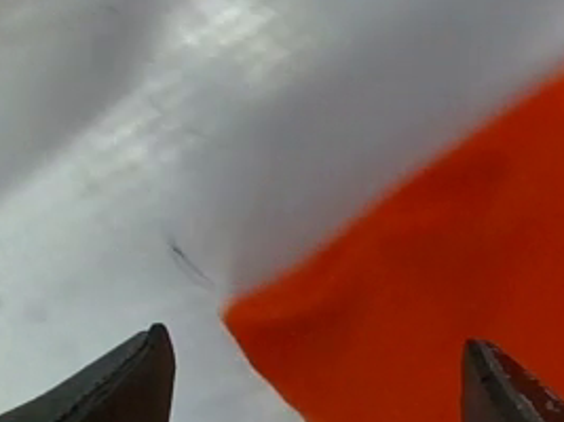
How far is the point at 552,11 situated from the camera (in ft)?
0.542

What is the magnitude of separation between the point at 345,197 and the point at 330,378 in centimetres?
4.3

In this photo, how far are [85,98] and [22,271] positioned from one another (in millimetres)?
41

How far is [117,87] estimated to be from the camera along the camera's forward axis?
0.175 metres

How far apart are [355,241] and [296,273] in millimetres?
15

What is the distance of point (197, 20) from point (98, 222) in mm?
48

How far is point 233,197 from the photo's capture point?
179 millimetres

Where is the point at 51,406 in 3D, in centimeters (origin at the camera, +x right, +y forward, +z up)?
(-2.9, 10.7, -2.5)

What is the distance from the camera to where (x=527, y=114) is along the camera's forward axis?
0.555 feet

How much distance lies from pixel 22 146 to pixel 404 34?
3.27 inches

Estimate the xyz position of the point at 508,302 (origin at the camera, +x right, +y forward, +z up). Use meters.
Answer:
(0.050, 0.178, -0.020)

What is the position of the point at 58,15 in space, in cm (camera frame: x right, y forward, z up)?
(-4.5, 17.2, 3.9)

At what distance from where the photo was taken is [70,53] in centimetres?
17.4

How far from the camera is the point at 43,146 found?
0.179 metres

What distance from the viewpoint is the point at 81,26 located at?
17.2 centimetres

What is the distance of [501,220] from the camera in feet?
0.572

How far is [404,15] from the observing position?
0.167 m

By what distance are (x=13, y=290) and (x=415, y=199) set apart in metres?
0.091
